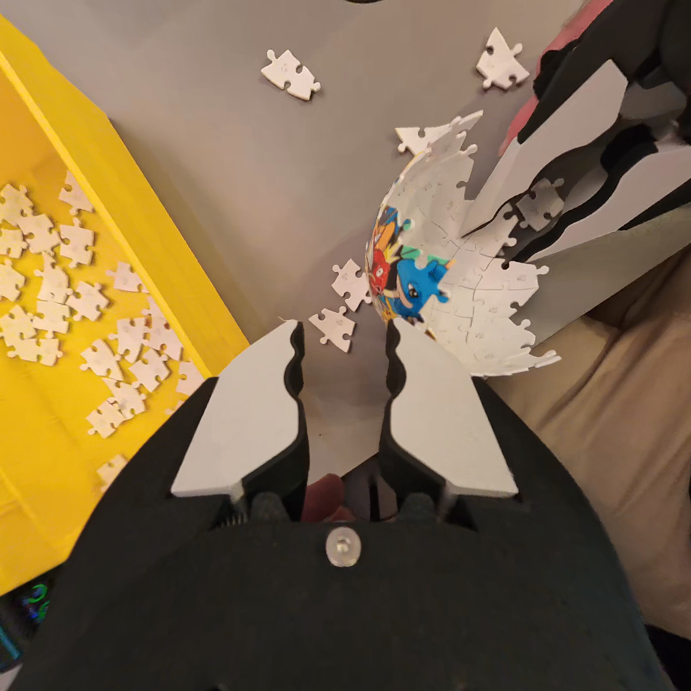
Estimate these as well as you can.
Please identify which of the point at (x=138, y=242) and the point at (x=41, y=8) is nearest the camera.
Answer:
point at (x=138, y=242)
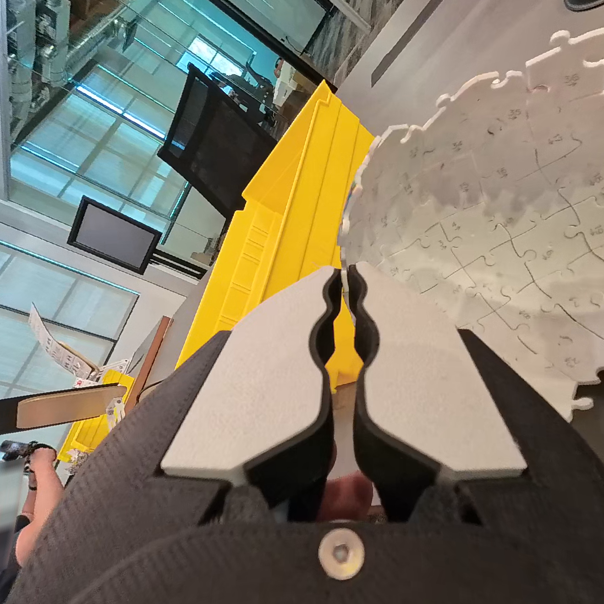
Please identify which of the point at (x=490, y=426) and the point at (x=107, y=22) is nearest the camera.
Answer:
point at (x=490, y=426)
